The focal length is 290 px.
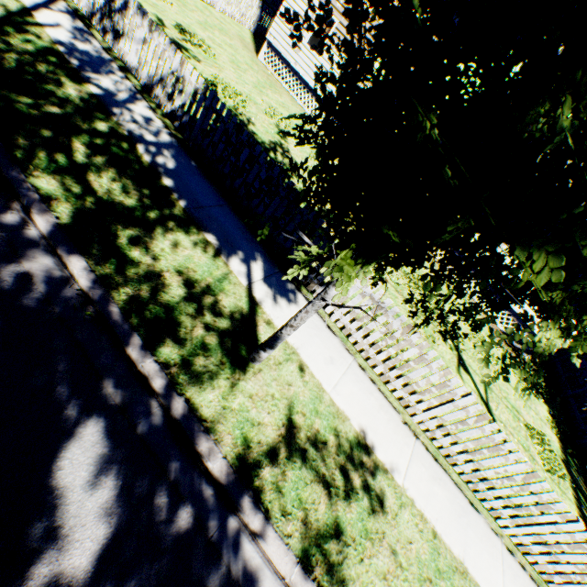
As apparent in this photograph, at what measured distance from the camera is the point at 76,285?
3.46 meters

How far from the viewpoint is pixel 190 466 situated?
3100 millimetres

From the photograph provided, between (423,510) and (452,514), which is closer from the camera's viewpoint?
(423,510)

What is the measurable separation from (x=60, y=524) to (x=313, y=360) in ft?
11.4

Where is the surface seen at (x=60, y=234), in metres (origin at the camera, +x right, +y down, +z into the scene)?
(-2.84, -0.72, 3.57)

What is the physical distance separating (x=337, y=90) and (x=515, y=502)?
697 cm

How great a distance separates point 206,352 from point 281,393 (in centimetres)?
120

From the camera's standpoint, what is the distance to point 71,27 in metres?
6.40

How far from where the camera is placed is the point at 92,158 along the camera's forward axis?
458 cm

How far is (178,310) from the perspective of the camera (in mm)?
3945

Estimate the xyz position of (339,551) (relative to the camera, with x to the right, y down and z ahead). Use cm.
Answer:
(54, 299, 340)

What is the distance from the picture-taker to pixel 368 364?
5.98 m

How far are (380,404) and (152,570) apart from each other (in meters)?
3.97

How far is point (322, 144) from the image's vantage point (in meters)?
2.67

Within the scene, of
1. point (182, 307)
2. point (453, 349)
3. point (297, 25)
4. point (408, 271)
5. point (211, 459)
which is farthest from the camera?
point (408, 271)

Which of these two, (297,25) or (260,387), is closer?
(297,25)

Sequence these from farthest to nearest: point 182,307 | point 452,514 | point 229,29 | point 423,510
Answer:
point 229,29 > point 452,514 > point 423,510 > point 182,307

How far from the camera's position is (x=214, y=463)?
124 inches

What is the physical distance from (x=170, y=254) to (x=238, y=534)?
3.60 m

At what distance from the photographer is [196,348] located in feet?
12.4

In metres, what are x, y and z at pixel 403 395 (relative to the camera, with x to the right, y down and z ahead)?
(2.14, 1.99, 5.72)

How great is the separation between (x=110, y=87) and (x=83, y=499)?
281 inches
